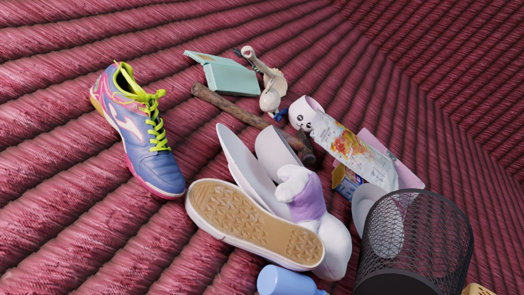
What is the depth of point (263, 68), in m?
1.235
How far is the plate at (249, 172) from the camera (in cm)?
92.9
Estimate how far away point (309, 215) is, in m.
0.861
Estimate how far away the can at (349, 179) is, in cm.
123.4
